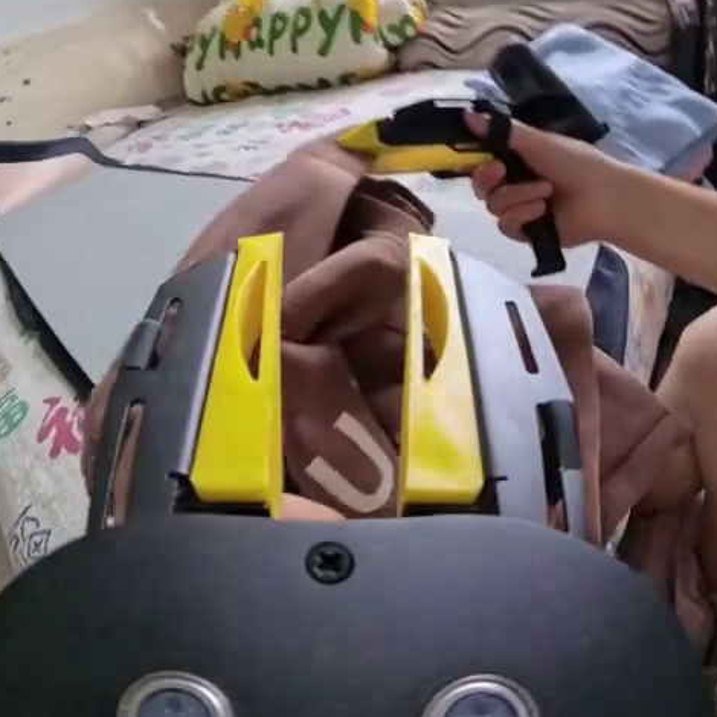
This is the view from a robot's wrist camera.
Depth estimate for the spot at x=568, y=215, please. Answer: 251 mm.
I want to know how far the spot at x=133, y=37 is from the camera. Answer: 1526 mm.
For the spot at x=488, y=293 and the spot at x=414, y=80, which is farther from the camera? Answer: The spot at x=414, y=80.
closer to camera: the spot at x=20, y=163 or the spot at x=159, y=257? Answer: The spot at x=159, y=257.
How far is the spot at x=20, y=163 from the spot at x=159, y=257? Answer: 1088 mm.
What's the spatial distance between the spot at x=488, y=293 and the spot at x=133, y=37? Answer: 2398 mm.
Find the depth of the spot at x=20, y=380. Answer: 444 mm.
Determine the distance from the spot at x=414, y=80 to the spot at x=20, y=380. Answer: 1351 mm.
